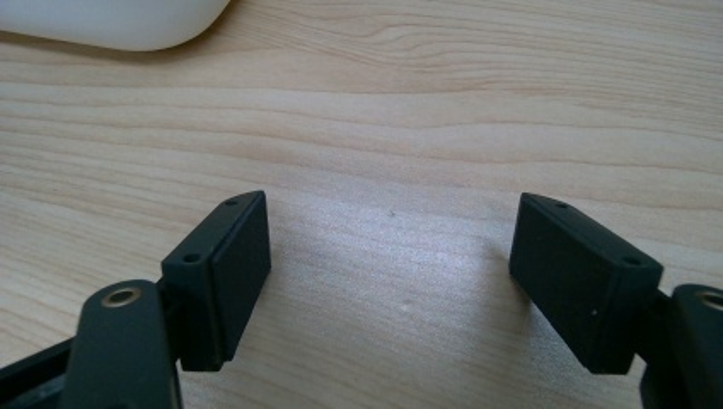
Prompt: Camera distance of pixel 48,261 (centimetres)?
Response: Approx. 12.0 cm.

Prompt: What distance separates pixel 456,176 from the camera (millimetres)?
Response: Approx. 132 mm.

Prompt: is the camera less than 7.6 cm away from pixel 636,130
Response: No.

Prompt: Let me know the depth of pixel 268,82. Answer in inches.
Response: Approx. 6.1 in.

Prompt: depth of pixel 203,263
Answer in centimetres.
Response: Approx. 6.2 cm.

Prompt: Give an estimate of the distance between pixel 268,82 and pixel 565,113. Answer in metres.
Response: Approx. 0.120 m.

